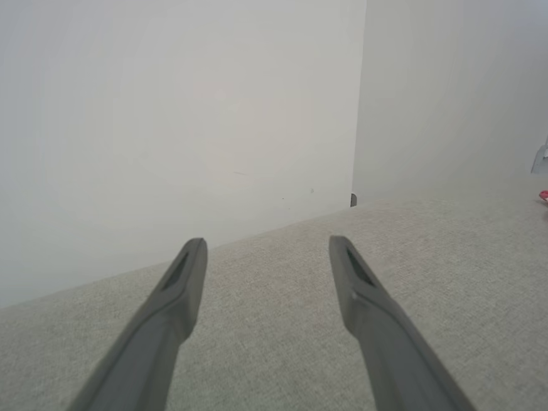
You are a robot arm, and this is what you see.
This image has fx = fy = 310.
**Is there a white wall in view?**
Yep.

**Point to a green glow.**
Not in the image.

